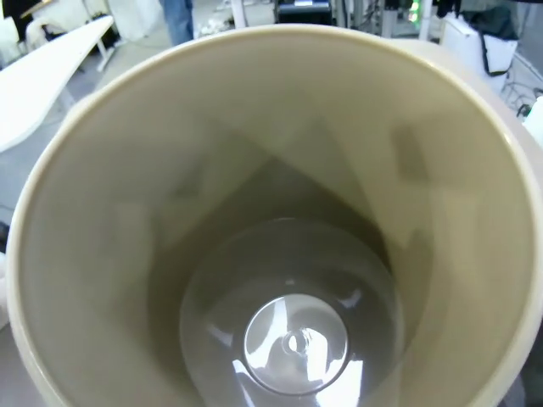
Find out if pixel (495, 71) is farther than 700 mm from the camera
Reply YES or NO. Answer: YES
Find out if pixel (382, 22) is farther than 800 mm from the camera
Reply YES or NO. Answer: YES
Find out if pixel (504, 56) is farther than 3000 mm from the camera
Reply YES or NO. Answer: NO
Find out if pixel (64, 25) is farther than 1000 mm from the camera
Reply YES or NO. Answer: YES
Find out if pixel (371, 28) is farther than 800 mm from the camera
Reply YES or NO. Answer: YES
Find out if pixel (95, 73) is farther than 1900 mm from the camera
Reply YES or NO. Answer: YES
